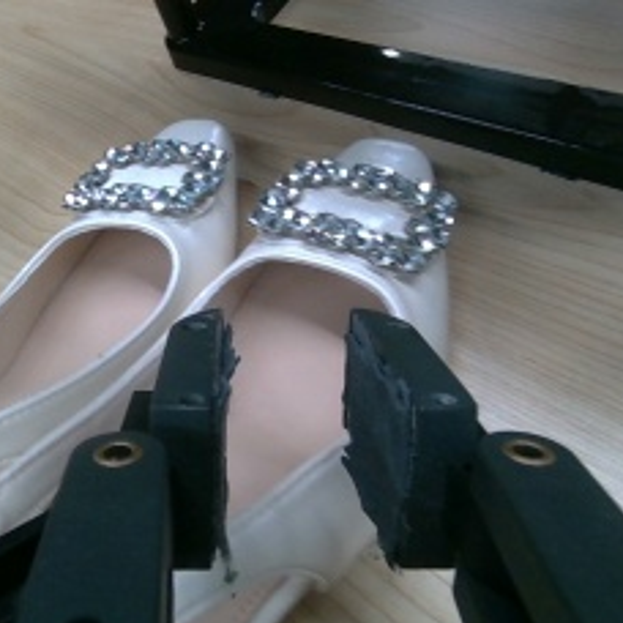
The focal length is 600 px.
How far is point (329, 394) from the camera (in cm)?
19.3
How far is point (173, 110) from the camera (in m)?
0.287
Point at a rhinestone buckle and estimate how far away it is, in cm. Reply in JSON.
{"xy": [394, 252], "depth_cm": 16.3}
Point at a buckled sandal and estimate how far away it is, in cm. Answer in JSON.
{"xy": [105, 321], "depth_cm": 22.8}
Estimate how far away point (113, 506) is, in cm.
6.2
